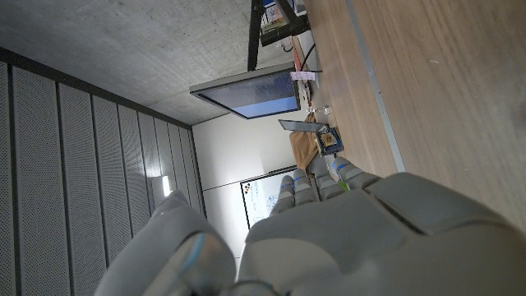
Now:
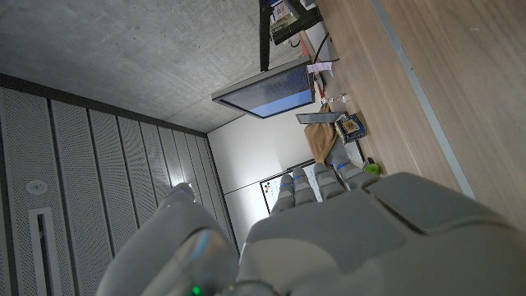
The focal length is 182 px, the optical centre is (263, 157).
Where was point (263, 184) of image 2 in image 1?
[243, 185]
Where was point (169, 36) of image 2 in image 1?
[156, 19]
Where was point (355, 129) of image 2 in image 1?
[332, 143]
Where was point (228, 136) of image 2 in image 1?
[214, 131]
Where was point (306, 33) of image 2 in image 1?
[298, 39]
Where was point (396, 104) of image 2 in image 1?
[366, 125]
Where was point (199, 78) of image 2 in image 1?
[186, 68]
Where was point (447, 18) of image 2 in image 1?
[411, 45]
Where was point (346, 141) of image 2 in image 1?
[323, 153]
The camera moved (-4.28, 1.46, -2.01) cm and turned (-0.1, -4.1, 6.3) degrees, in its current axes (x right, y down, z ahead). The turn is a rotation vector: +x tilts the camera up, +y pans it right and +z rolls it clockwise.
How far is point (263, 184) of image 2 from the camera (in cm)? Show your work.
Same point in image 1: (243, 185)
Lens distortion: small
With the camera's turn undone = (243, 185) rotated by (0.1, 4.1, -6.3) degrees = (259, 186)
Shift in x = 259 − 263 = -4 px, too small to triangulate
Depth ≈ 223.1 cm
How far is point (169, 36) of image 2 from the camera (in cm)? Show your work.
Same point in image 1: (156, 19)
Lens distortion: small, but non-square pixels can throw off triangulation
Depth ≈ 113.7 cm
